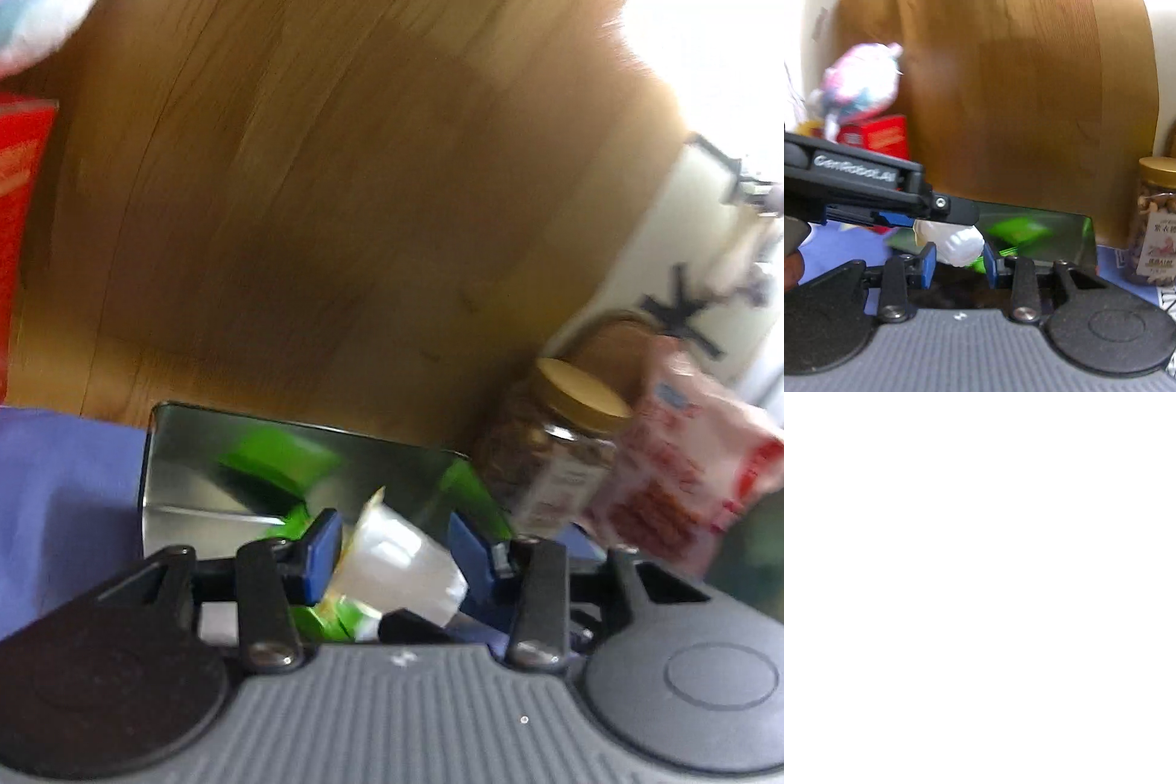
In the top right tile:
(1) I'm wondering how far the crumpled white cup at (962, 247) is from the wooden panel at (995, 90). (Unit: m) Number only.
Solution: 0.259
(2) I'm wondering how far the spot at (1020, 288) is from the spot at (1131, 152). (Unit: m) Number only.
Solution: 0.302
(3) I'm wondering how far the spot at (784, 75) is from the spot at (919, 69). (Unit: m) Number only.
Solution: 0.556
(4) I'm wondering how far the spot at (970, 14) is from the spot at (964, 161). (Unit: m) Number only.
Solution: 0.257
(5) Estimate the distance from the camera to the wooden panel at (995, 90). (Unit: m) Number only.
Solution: 0.313
